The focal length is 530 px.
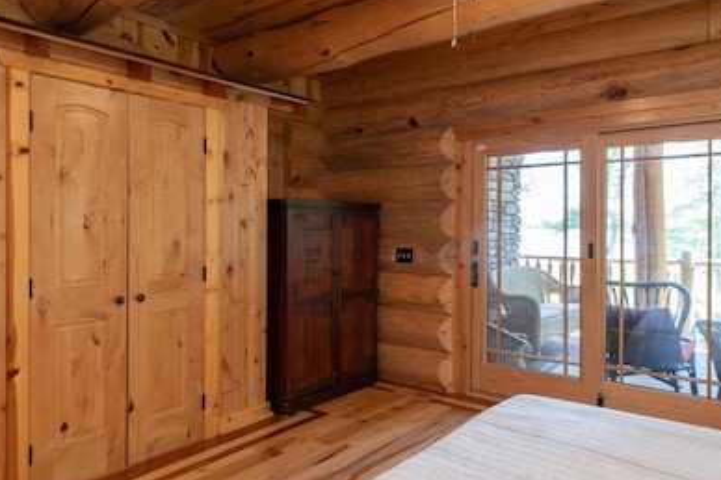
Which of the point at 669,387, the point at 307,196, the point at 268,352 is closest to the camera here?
the point at 669,387

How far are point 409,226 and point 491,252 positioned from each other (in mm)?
731

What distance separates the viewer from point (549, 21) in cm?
355

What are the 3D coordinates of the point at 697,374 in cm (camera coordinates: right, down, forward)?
(211, 84, 319)

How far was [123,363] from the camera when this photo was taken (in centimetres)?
303

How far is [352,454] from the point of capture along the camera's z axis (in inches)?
123

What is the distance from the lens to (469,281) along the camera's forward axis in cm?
413

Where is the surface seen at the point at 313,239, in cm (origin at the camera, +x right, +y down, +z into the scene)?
(-35, -1, 403)

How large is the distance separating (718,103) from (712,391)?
1.74 m

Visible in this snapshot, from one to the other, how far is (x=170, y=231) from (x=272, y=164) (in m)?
1.63

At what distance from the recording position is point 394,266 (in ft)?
14.8

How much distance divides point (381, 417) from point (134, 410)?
1585 millimetres

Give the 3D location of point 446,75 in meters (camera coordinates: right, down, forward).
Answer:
(0.69, -1.30, 4.16)

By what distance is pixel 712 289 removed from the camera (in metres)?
3.12

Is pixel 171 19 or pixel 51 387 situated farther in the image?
pixel 171 19

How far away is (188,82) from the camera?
10.8ft

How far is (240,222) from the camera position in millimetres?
3644

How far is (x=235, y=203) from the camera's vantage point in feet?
11.8

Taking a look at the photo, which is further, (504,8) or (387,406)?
(387,406)

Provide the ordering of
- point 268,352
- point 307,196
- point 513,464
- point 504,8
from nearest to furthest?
point 513,464, point 504,8, point 268,352, point 307,196

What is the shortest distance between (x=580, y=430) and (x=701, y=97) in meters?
2.30

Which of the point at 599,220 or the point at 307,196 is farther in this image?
the point at 307,196

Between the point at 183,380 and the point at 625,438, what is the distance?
2506mm
